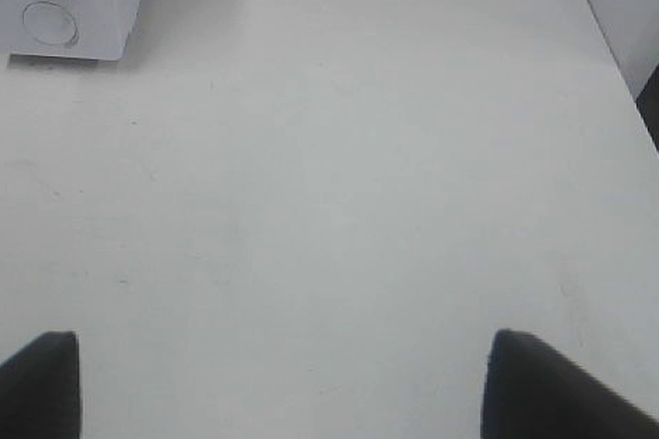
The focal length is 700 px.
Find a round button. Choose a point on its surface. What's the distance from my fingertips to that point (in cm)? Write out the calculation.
Where the fingertips would meet: at (286, 381), depth ~ 12.0 cm
Round button: at (49, 23), depth ~ 48.2 cm
Forward = object depth - fingertip depth = 48.2 - 12.0 = 36.2 cm
Right of the fingertips ~ -16.1 cm
Down from the fingertips ~ -15.1 cm
Distance = sqrt(forward**2 + right**2 + down**2) = sqrt(36.2**2 + (-16.1)**2 + (-15.1)**2) = 42.4 cm
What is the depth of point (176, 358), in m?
0.382
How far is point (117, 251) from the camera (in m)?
0.423
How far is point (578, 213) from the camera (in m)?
0.469
